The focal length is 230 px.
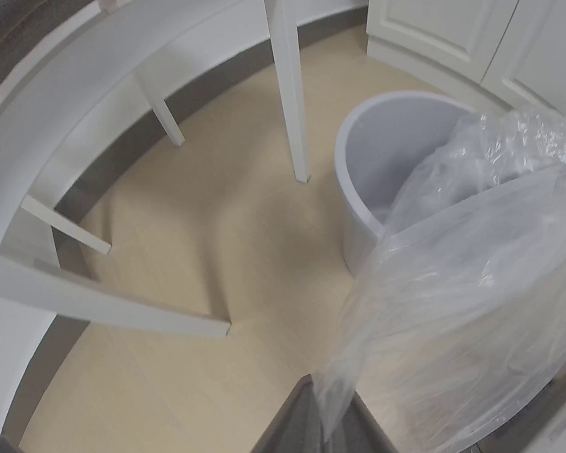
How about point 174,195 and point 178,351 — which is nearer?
point 178,351

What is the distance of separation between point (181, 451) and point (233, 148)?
0.64 metres

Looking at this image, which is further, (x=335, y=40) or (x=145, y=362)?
(x=335, y=40)

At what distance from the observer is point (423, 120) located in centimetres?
25.6

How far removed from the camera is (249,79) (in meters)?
0.72

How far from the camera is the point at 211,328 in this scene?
1.073 ft

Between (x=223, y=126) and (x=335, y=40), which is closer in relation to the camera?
(x=223, y=126)

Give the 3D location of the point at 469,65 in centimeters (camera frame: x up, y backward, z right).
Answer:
(46.8, -45.3, 48.1)

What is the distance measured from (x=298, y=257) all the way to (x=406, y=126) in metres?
0.27

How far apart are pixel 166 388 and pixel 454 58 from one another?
1.03 metres

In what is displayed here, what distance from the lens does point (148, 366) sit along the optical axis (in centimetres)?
37.0

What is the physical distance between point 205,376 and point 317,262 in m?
0.28

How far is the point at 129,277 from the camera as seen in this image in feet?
1.51

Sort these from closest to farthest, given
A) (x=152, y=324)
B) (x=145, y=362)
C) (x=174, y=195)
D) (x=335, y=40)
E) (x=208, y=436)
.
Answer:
(x=152, y=324) < (x=208, y=436) < (x=145, y=362) < (x=174, y=195) < (x=335, y=40)

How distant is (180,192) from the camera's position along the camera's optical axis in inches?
21.10

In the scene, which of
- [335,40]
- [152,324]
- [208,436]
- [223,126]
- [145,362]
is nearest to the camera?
[152,324]

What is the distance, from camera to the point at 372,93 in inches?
23.99

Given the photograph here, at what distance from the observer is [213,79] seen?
0.65 metres

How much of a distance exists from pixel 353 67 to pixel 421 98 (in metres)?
0.59

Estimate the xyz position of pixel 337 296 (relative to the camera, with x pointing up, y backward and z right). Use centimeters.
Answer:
(-11.7, -37.5, 9.1)

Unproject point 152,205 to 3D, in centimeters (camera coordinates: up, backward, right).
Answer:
(5.4, -53.5, -31.0)

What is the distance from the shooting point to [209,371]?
0.35m

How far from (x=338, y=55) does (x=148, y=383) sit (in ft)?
3.52
